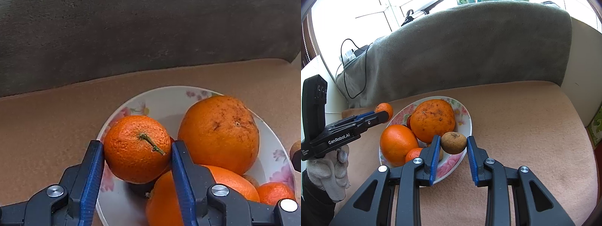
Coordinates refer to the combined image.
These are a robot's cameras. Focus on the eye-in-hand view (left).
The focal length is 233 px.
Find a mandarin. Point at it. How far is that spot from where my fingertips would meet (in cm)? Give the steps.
Where the fingertips would meet: at (137, 147), depth ≈ 13.1 cm
Mandarin: at (137, 154), depth ≈ 10.6 cm
Ahead = object depth − fingertip depth = 10.6 − 13.1 = -2.5 cm
Right of the fingertips ≈ 0.0 cm
Down from the fingertips ≈ -0.3 cm
Straight-line distance = √(ahead² + right² + down²) = √((-2.5)² + 0.0² + (-0.3)²) = 2.5 cm
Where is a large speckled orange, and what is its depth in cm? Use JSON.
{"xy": [219, 134], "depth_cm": 15.6}
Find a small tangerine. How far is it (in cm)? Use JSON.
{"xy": [275, 193], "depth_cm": 13.0}
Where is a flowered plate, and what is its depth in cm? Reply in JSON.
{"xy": [127, 218], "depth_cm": 13.8}
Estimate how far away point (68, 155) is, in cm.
18.1
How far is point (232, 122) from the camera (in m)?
0.162
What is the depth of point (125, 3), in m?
0.173
